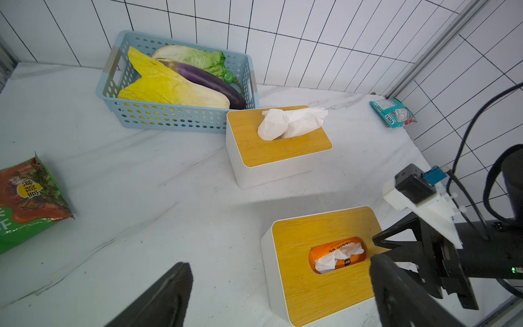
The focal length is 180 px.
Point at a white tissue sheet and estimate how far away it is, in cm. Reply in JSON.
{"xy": [287, 124], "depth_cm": 33.5}
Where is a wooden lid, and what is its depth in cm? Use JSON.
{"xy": [258, 151], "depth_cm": 34.5}
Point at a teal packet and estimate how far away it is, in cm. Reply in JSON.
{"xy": [391, 109], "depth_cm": 68.8}
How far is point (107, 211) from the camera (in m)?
0.308
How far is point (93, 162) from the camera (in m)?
0.338
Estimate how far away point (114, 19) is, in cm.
39.4
